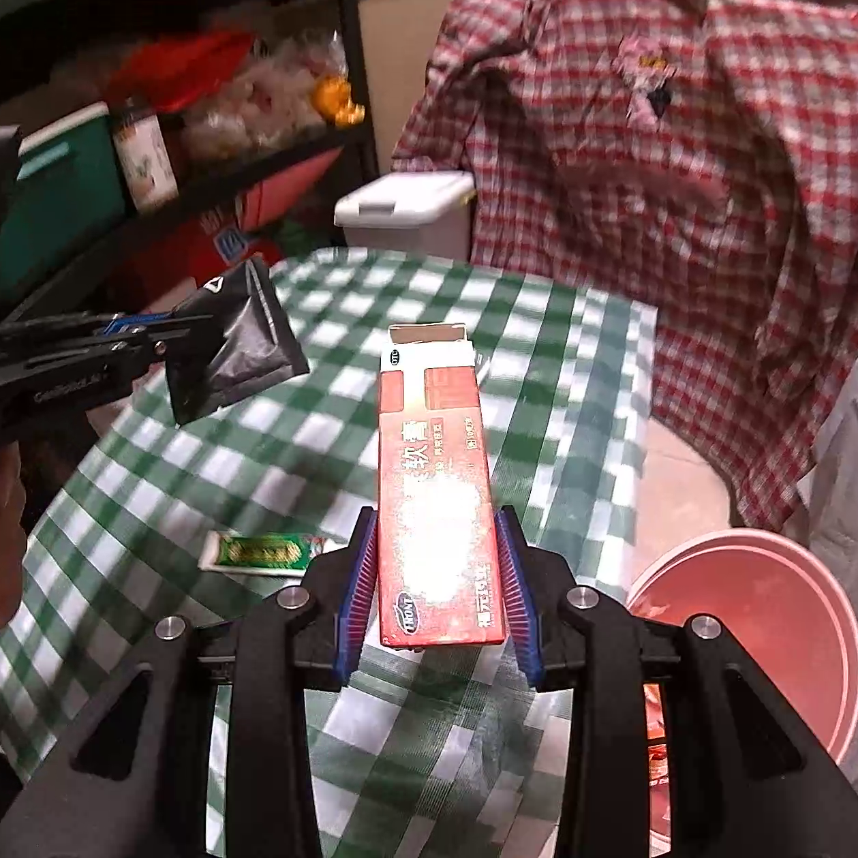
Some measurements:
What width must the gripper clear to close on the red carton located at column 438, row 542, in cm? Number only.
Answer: 3.2
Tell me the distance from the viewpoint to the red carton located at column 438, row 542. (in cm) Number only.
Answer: 11.2
